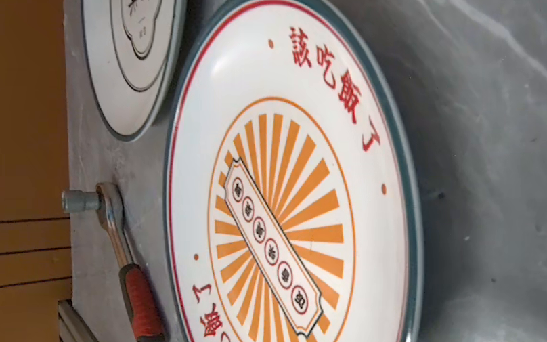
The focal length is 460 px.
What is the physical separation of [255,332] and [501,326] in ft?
0.416

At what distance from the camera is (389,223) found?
0.140 metres

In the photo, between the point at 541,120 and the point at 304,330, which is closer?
the point at 541,120

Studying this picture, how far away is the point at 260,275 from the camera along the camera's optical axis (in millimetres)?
210

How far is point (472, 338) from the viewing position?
12.2 cm

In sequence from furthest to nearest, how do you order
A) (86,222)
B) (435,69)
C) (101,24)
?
1. (86,222)
2. (101,24)
3. (435,69)

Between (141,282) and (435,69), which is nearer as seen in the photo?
(435,69)

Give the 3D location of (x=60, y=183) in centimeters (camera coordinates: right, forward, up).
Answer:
(-24.6, 60.6, -1.8)

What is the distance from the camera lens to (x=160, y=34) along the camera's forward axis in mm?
301

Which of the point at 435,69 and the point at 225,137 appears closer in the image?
the point at 435,69

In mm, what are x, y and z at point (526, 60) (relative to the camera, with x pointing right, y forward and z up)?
(65, 111, 27)

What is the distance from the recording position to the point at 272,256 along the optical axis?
0.662 feet

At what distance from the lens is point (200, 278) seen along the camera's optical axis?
25.1 cm

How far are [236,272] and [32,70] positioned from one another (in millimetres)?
442

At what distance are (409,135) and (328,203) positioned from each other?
42mm

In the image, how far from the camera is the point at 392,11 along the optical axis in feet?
0.494

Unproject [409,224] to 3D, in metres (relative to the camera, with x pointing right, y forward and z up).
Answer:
(0.038, 0.122, -0.014)

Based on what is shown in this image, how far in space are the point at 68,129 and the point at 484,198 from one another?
49.6cm

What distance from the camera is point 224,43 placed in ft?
0.705

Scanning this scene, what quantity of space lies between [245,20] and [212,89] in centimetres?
4.3

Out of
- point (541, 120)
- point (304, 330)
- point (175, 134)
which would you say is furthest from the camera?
point (175, 134)

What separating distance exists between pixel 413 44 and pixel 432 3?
1.2 centimetres

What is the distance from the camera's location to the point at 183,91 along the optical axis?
0.243m
